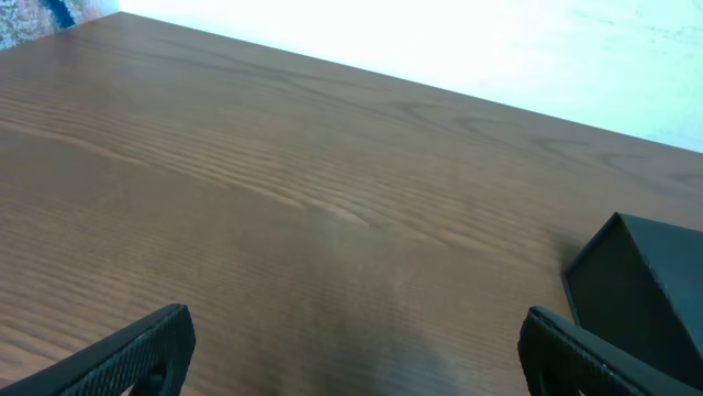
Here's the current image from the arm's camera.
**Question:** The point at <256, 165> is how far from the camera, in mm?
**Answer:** Maybe 365 mm.

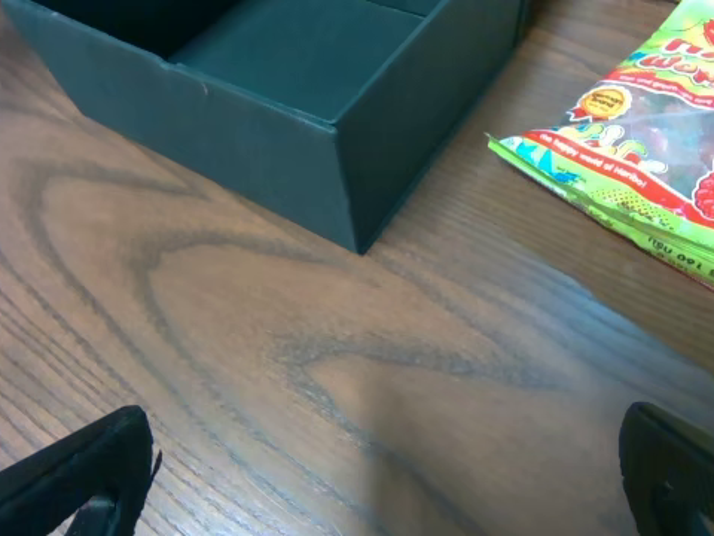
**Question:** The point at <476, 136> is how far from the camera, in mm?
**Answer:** Maybe 257 mm.

